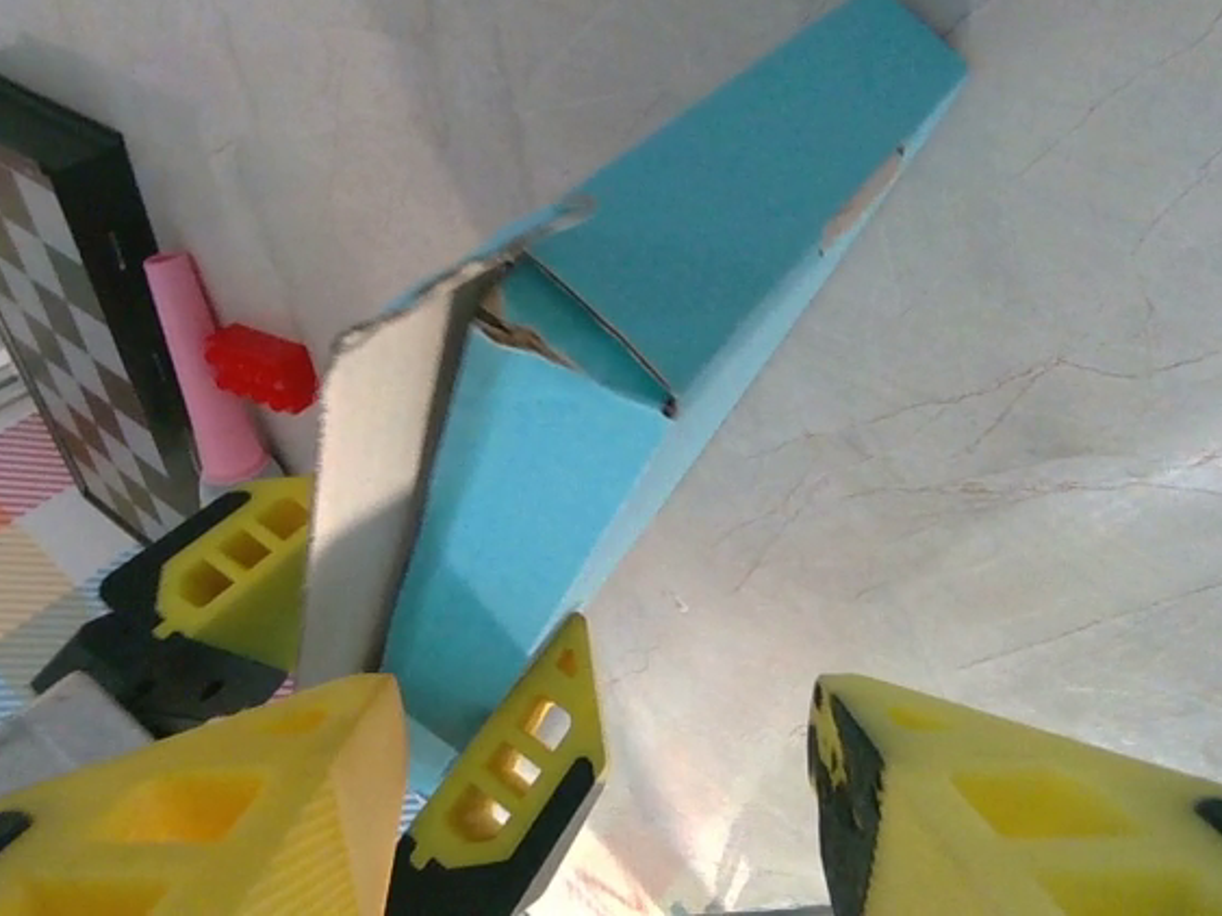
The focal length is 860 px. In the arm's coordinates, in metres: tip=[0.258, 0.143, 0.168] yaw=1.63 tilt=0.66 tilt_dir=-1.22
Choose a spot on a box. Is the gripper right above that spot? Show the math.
Box: pixel (732, 244)
Going straight down, the gripper lands at: (1012, 216)
Offset right in the image ≈ -0.020 m
Offset up in the image ≈ 0.026 m, ignoring height (the point only appears below the landing spot because of the viewpoint)
Image right, in the arm's axes = (cos(yaw), sin(yaw)) = (cos(1.63), sin(1.63)) = (-0.059, 0.998)
Image up, in the arm's axes = (-sin(yaw), cos(yaw)) = (-0.998, -0.059)
Move = offset right × image right + offset up × image up = -0.020 × (-0.059, 0.998) + 0.026 × (-0.998, -0.059) = (-0.025, -0.021) m
Goal = tip + move = (0.258, 0.143) + (-0.025, -0.021) = (0.233, 0.122) m
Distance to move = √((-0.025)² + (-0.021)²) = 0.033 m
Lined up (within 0.02 m)? 0.033 ≥ 0.02, so no
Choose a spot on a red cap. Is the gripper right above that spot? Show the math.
Red cap: pixel (261, 367)
Going straight down, the gripper lands at: (1012, 216)
Offset right in the image ≈ -0.313 m
Offset up in the image ≈ -0.154 m
Image right, in the arm's axes = (cos(yaw), sin(yaw)) = (cos(1.63), sin(1.63)) = (-0.059, 0.998)
Image up, in the arm's axes = (-sin(yaw), cos(yaw)) = (-0.998, -0.059)
Move = offset right × image right + offset up × image up = -0.313 × (-0.059, 0.998) + (-0.154) × (-0.998, -0.059) = (0.172, -0.303) m
Goal = tip + move = (0.258, 0.143) + (0.172, -0.303) = (0.430, -0.160) m
Distance to move = √(0.172² + (-0.303)²) = 0.348 m
Lined up (within 0.02 m)? 0.348 ≥ 0.02, so no
